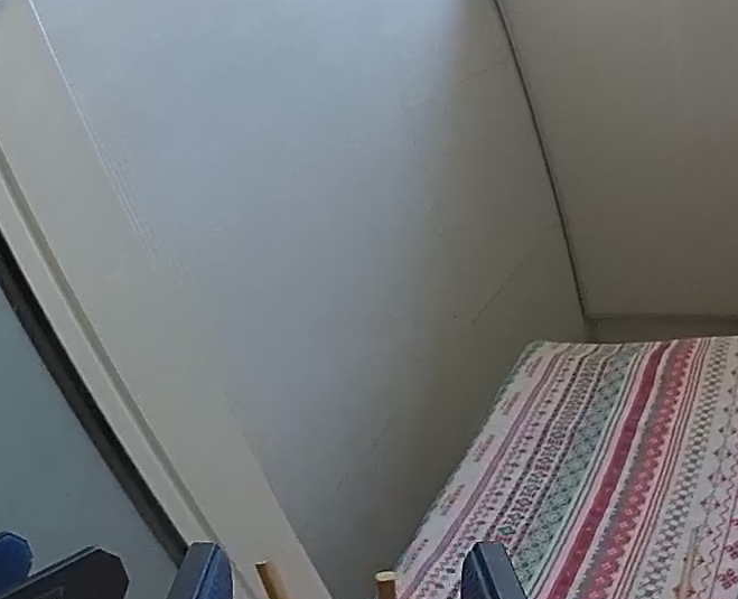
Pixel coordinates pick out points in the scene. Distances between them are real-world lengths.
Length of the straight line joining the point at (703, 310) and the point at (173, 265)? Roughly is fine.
About 37 in, straight-line.
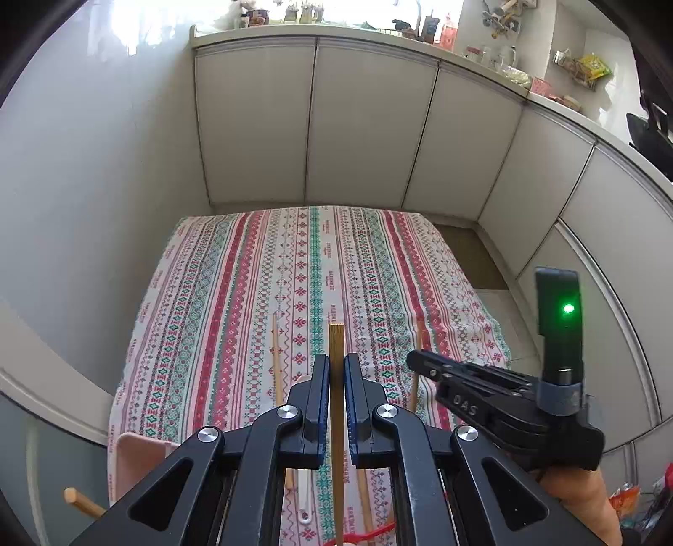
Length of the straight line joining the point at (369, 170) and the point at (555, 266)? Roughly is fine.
About 30 in, straight-line.
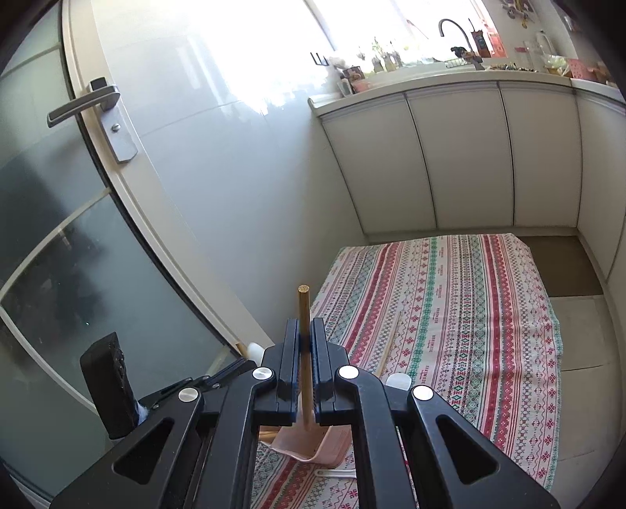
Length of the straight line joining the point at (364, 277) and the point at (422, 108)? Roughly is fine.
About 28 in, straight-line.
